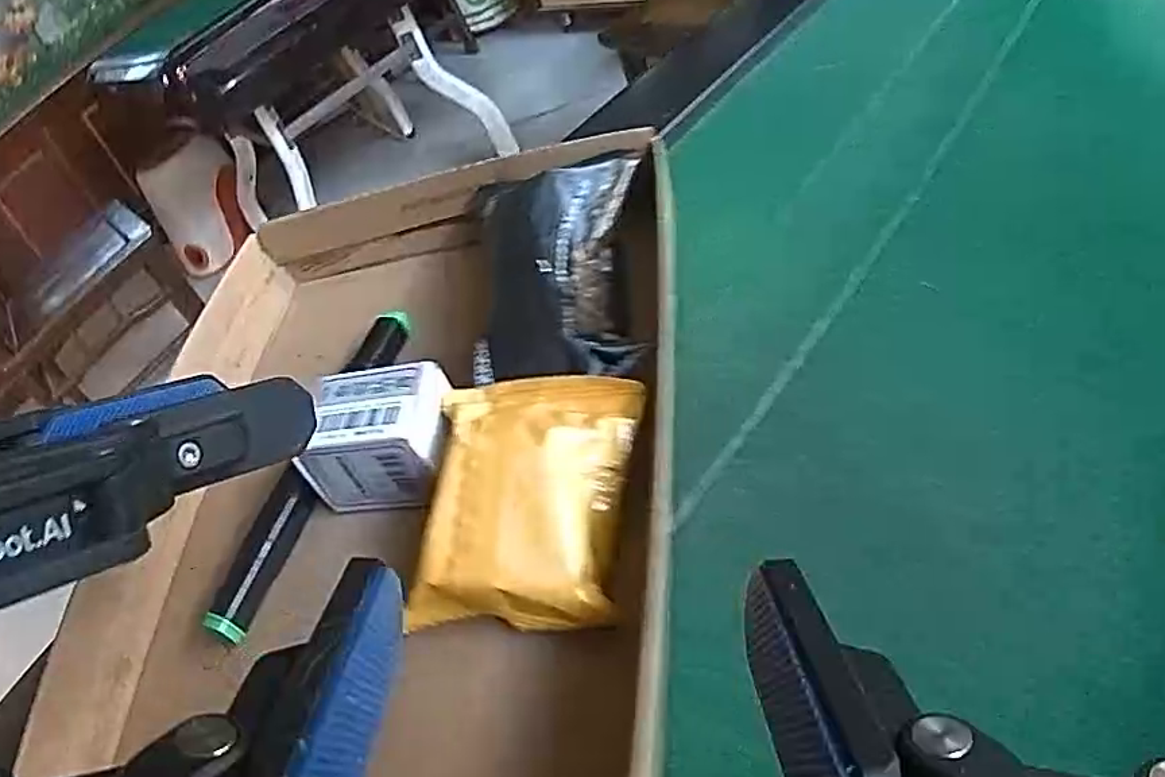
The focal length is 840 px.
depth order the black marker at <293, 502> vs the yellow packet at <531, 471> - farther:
black marker
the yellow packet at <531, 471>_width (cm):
5.1
